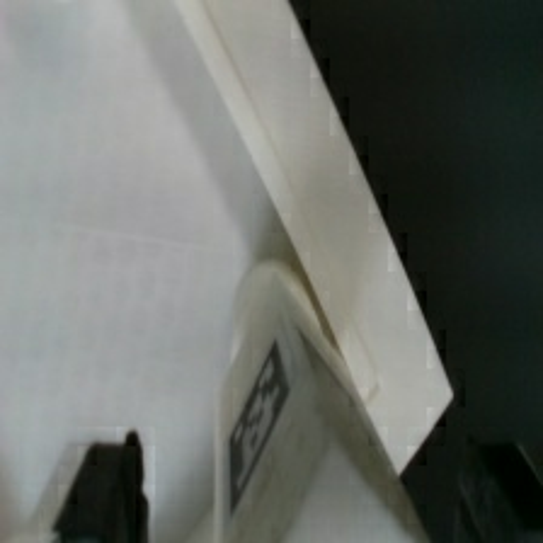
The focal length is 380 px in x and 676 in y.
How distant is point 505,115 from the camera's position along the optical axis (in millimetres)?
156

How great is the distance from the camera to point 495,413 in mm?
171

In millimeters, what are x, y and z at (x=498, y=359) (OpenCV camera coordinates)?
(98, 23, 169)

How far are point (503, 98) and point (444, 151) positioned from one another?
0.087ft

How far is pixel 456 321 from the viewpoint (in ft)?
0.540

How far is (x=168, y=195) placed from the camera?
0.146 metres

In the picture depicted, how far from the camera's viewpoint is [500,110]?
15.6 cm

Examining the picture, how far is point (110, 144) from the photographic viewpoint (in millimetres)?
142

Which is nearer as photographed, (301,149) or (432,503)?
(301,149)

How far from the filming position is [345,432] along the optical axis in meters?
0.072

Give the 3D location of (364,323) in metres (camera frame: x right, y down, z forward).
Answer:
(0.031, 0.011, 0.133)

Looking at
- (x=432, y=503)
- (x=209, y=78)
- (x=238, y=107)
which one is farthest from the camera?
(x=432, y=503)

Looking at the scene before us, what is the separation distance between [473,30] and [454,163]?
0.097 feet

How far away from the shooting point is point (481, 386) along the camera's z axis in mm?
169

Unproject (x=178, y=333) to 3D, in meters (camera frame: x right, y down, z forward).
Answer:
(-0.039, 0.015, 0.152)

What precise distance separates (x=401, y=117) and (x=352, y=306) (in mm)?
52

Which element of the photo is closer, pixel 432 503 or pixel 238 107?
pixel 238 107

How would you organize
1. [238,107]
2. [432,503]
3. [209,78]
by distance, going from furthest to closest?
[432,503]
[209,78]
[238,107]

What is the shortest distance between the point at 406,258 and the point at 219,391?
83 millimetres

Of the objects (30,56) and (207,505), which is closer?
(30,56)

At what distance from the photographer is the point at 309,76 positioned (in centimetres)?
12.1

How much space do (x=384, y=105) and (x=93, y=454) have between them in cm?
12.3

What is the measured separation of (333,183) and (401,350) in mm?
42
